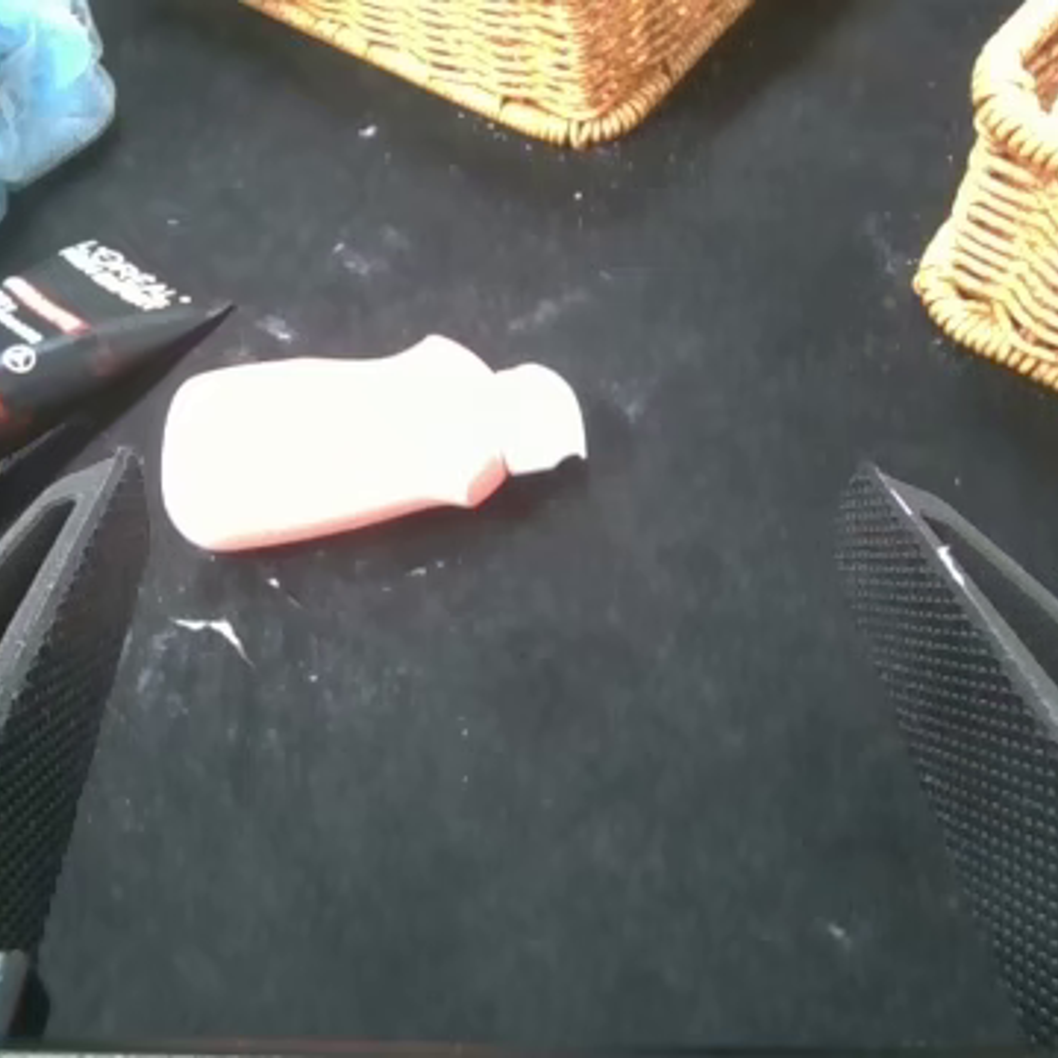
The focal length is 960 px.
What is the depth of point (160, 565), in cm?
29.0
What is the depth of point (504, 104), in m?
0.326
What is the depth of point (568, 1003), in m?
0.211
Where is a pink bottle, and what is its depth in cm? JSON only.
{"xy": [318, 445], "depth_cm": 26.0}
